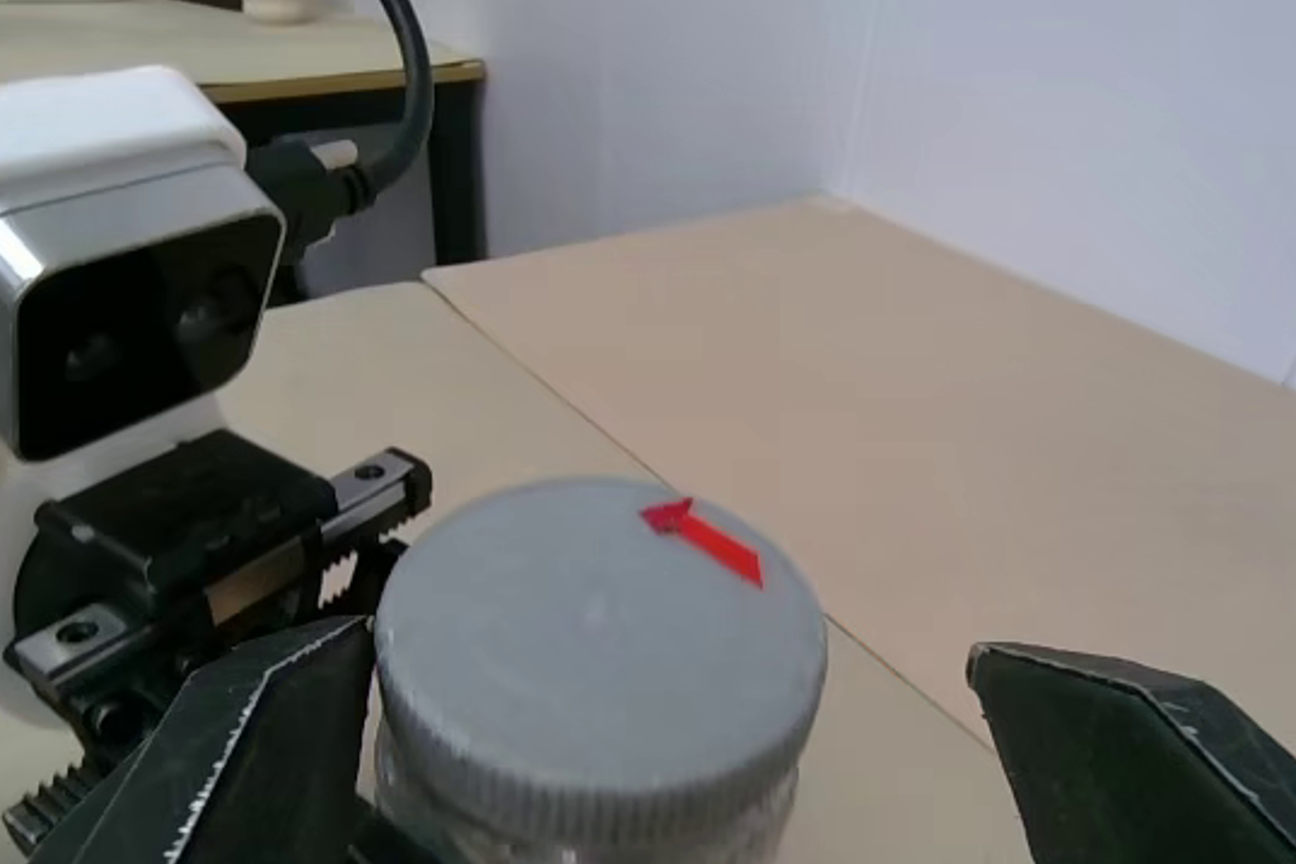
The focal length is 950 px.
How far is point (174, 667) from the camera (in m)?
0.15
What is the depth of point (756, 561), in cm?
11.8
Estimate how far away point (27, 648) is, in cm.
14.0
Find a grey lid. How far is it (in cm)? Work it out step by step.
Pixel: (590, 684)
Edges: (380, 661), (824, 661)
Size in the image = 824 - 380 = 444 px
True size: about 4.9 cm
Distance from the camera = focal length * true size / size in the image = 950 * 4.9 / 444 = 10.5 cm
